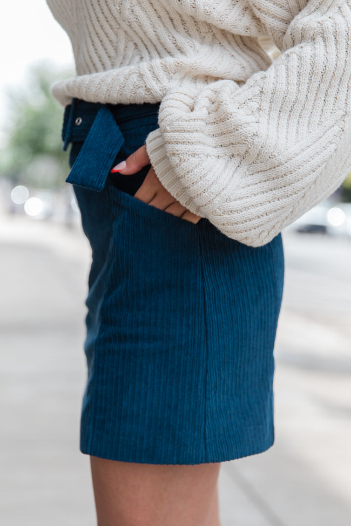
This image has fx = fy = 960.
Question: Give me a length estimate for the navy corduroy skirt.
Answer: ~41.8 centimeters

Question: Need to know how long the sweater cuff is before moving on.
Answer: ~10.9 centimeters

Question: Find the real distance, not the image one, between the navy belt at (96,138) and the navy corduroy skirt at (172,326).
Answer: ~23.8 centimeters

